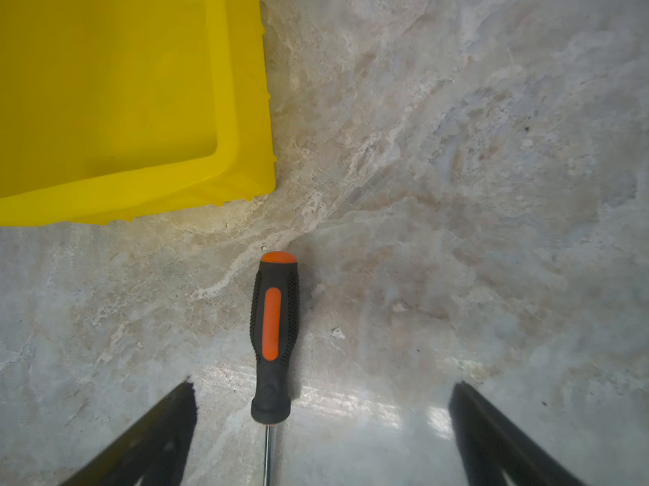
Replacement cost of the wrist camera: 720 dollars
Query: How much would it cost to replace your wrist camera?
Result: Replacing the wrist camera would cost 720 dollars.
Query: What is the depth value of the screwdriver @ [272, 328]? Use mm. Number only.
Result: 163
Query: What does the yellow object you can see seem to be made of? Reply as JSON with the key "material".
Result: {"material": "plastic"}
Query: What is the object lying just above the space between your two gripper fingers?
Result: It is a screwdriver with a black and orange handle.
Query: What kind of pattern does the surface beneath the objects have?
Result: Mottled, marble-like veining
